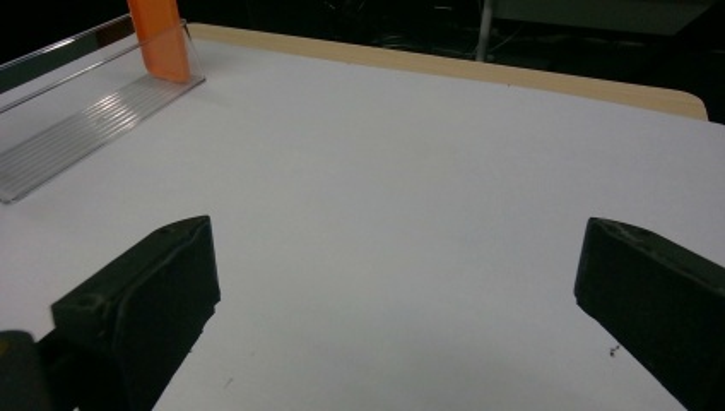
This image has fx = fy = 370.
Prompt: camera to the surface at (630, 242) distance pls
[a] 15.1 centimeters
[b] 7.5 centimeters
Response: b

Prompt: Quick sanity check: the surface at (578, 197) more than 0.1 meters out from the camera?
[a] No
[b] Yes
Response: b

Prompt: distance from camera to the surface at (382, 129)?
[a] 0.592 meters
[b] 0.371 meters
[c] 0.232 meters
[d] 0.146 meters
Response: b

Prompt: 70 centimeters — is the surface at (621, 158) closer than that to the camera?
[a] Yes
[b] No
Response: a

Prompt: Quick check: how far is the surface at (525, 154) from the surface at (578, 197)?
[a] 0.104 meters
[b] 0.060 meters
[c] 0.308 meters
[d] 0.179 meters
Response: b

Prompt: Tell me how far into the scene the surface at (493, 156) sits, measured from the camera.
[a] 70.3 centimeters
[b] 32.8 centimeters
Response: b

